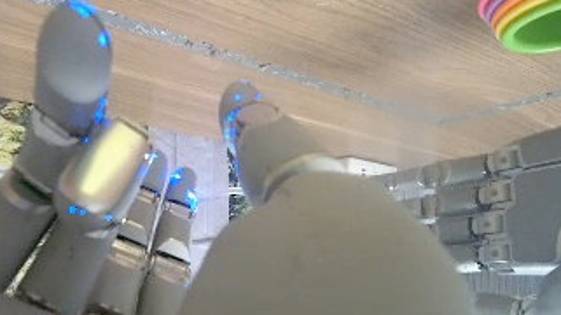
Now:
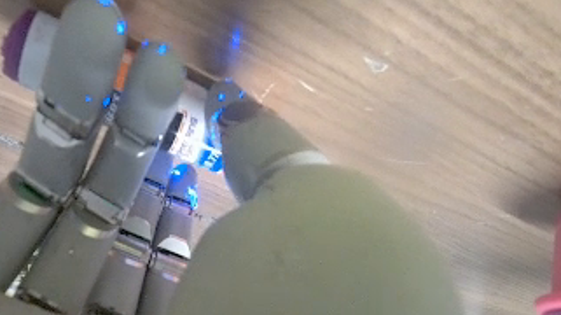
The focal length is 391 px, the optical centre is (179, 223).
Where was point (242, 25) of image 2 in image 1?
out of view
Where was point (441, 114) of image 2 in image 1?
out of view
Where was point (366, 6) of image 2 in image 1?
out of view
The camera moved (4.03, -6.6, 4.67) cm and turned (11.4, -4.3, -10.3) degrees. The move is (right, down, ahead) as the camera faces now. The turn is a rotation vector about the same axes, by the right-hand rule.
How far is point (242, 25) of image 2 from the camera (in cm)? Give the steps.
Same point in image 1: out of view, so can't triangulate
Estimated depth ≈ 11.9 cm
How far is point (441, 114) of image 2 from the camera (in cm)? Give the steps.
Same point in image 1: out of view, so can't triangulate
Estimated depth ≈ 13.4 cm
